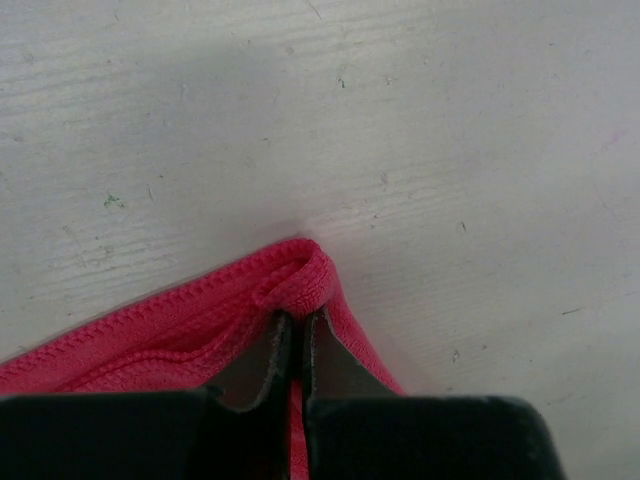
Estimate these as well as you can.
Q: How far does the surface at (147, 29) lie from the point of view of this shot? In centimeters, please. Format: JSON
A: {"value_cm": 11.3}
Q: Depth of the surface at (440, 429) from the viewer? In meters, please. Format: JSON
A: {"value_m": 0.032}
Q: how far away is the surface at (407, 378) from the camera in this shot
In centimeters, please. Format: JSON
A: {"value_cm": 18.4}
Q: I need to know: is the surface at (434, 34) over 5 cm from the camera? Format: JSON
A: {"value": true}
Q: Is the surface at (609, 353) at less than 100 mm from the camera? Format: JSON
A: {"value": false}
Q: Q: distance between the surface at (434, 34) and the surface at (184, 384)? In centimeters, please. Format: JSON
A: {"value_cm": 15.4}
